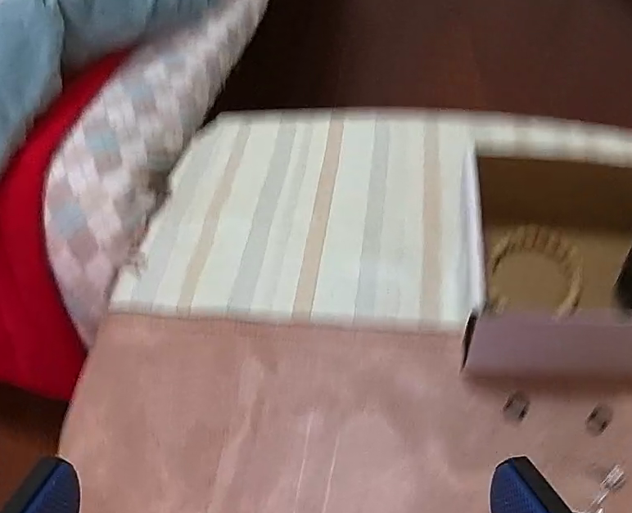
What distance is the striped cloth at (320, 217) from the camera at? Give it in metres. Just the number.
0.380
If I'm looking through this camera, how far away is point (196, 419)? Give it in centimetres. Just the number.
29.2
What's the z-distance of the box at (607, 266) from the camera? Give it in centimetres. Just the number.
31.4
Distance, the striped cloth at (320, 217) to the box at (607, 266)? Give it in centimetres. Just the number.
21.5
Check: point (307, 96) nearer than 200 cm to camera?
yes
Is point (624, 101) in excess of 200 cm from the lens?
no
